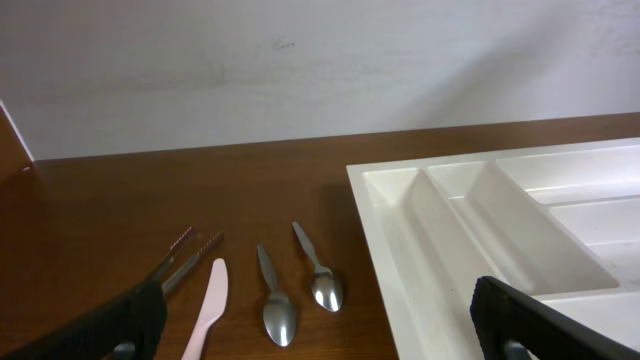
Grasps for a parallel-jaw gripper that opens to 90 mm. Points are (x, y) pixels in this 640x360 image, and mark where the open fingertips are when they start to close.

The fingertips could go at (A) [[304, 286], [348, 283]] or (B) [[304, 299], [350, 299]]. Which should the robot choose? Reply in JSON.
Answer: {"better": "A", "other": "slips"}

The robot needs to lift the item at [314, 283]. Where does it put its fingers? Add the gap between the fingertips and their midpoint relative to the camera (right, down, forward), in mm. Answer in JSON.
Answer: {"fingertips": [[302, 288], [350, 285]], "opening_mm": 46, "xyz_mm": [5, 101, 308]}

